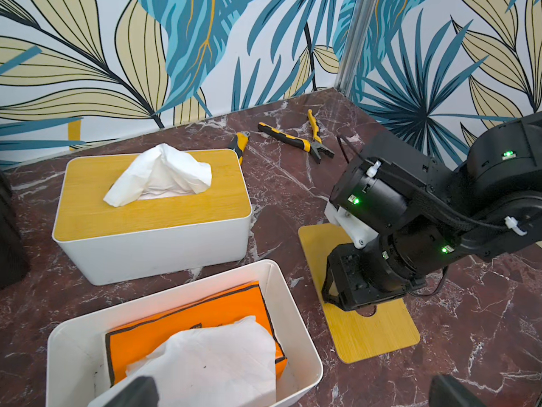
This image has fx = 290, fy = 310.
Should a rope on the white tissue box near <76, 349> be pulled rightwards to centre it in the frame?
Yes.
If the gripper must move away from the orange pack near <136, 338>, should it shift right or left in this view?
Right.
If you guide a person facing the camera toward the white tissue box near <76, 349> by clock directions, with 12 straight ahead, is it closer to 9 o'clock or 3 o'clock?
3 o'clock.
